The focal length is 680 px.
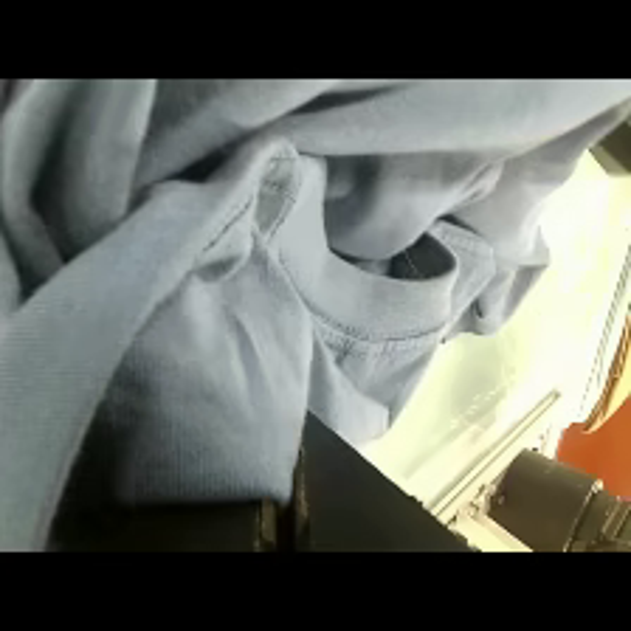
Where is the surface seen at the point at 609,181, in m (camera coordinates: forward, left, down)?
(0.619, -0.289, -0.133)

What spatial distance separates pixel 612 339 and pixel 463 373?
1.609 feet

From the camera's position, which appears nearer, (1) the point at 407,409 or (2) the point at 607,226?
(1) the point at 407,409

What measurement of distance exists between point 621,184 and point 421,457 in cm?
38.0

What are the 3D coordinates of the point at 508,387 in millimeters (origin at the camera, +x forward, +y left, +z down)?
(573, -182, 51)

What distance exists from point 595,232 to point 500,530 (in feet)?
0.96

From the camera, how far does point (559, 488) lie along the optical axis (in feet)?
1.88

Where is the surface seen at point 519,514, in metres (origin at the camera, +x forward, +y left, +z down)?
(0.583, -0.195, 0.162)

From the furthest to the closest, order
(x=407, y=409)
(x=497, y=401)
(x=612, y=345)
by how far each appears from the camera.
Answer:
(x=612, y=345) → (x=497, y=401) → (x=407, y=409)

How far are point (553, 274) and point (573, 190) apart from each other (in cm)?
7.2

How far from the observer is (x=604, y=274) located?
72.1 centimetres

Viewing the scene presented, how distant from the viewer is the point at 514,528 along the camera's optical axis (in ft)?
1.91

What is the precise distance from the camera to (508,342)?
534 mm

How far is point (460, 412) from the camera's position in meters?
0.50

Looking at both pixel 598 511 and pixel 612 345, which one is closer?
pixel 598 511

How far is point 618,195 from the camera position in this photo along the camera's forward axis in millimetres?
660

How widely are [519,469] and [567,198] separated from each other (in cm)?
24.2

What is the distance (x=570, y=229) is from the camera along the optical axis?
567 millimetres

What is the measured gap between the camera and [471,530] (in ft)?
1.86

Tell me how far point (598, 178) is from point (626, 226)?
0.17 metres

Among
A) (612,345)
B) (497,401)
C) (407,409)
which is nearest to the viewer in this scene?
(407,409)

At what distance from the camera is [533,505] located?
578 millimetres

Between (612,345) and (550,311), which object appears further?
(612,345)
